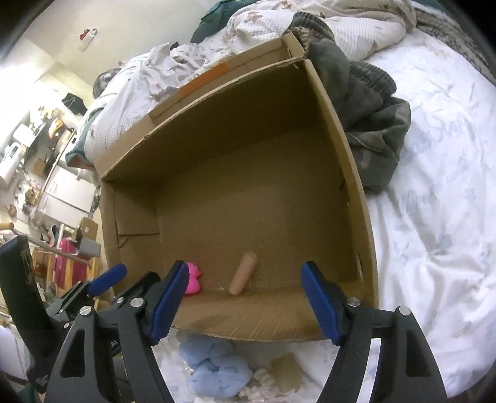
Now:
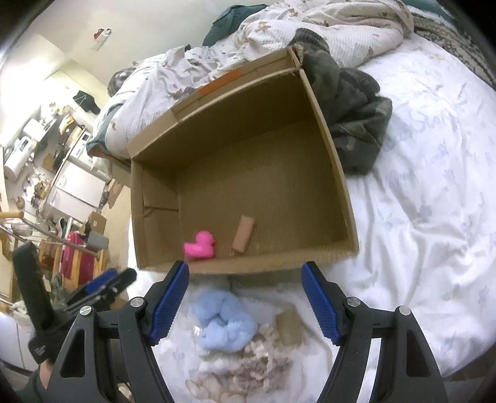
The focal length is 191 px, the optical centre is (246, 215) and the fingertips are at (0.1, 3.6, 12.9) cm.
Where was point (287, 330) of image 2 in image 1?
[284, 376]
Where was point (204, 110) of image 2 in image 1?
[183, 113]
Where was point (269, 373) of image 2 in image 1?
out of view
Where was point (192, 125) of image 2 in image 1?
[171, 132]
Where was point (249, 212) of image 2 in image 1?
[241, 243]
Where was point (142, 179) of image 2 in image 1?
[114, 202]
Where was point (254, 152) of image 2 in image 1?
[246, 167]
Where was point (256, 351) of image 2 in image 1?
[251, 397]
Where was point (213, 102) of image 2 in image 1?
[194, 103]
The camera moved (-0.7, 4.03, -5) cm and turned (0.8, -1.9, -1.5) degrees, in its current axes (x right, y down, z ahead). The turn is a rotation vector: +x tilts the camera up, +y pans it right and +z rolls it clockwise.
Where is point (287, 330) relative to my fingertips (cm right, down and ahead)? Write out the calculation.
Match in image 1: (284, 376)
Lens distortion: too large to triangulate
Estimated depth ≈ 19.2 cm
Right of the camera ≈ 4.8 cm
Down from the camera ≈ 13.6 cm
From the fingertips = (right, down, depth) - fingertips = (4.8, 13.6, 19.2) - (0.1, 3.6, 12.9) = (4.7, 10.0, 6.3) cm
Is that point where the fingertips would close? no
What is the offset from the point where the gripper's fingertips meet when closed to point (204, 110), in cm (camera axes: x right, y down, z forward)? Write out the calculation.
Match in image 1: (183, 113)
Lens distortion: too large to triangulate
Estimated depth ≈ 19.8 cm
Right of the camera ≈ -5.0 cm
Down from the camera ≈ -12.4 cm
From the fingertips = (right, down, depth) - fingertips = (-5.0, -12.4, 19.8) - (0.1, 3.6, 12.9) = (-5.1, -16.0, 6.9) cm
Is that point where the fingertips would close? no
